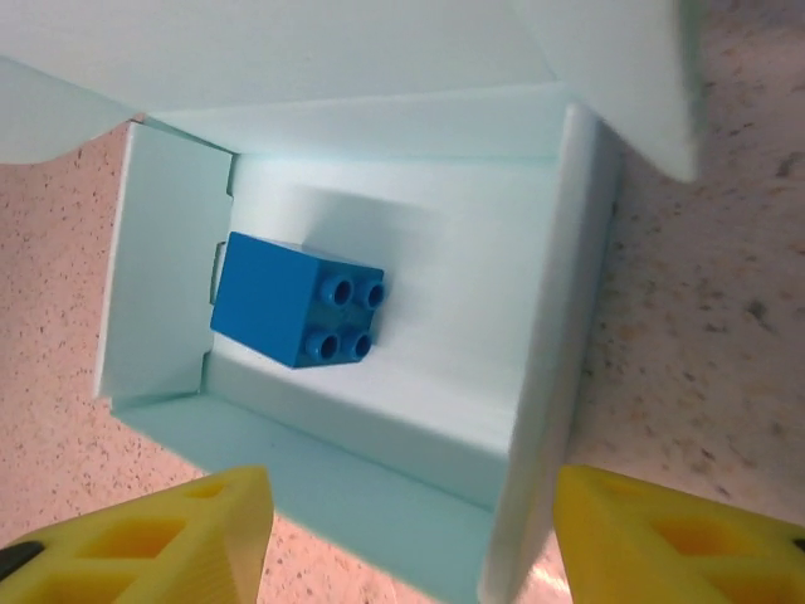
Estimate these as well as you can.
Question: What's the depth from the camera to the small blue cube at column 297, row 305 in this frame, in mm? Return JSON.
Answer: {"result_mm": 135}

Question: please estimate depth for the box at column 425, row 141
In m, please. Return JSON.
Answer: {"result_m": 0.136}

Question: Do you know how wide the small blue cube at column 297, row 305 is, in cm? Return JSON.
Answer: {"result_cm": 3.2}

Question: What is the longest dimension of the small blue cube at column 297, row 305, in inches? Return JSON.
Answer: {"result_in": 1.9}

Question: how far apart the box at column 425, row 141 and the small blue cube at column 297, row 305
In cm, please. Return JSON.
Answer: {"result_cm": 5.7}

